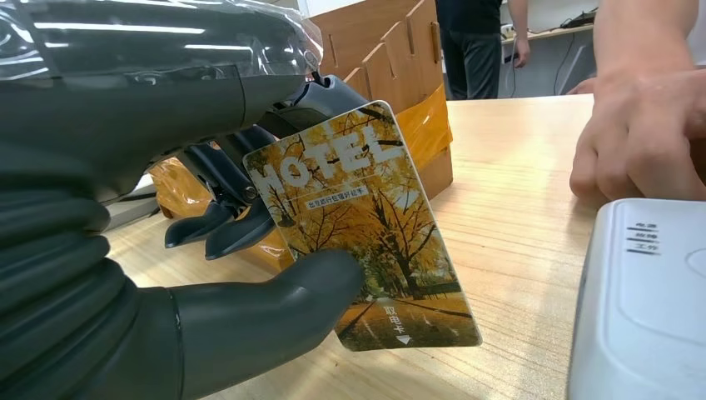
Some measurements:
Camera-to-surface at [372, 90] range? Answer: 7.9 inches
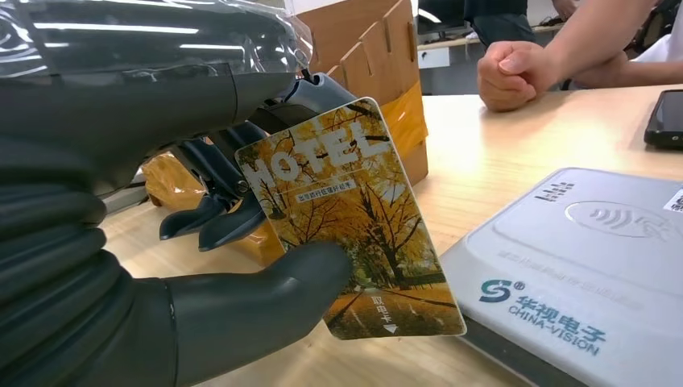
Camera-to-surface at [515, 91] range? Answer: 15.5 inches
